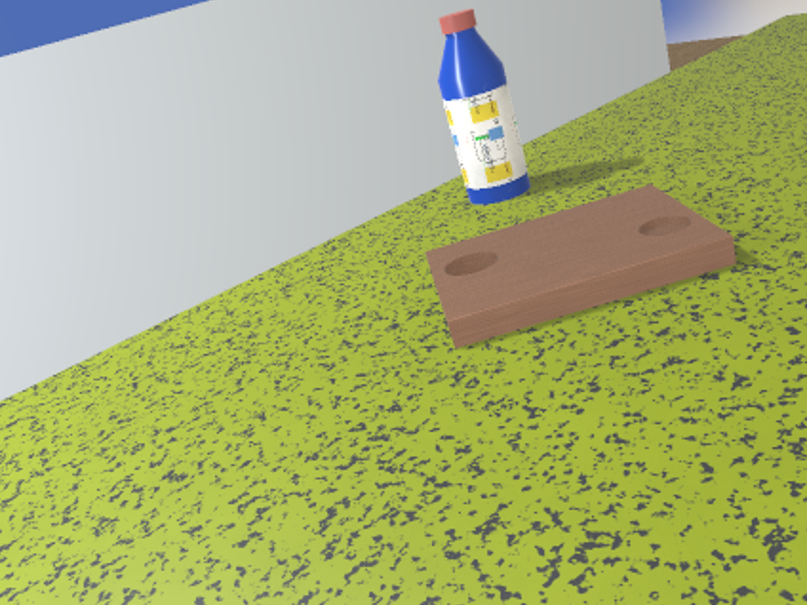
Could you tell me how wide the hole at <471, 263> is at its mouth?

3.7 cm

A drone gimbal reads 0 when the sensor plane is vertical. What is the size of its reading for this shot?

22 deg

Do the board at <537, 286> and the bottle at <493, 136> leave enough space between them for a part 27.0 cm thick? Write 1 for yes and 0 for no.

0

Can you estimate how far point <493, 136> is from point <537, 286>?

25.3 cm

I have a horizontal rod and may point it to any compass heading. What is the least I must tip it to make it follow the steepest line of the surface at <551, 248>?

0 deg

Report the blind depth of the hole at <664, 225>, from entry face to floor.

0.5 cm

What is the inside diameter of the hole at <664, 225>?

3.3 cm

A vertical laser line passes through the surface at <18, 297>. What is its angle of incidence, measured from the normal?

90 deg

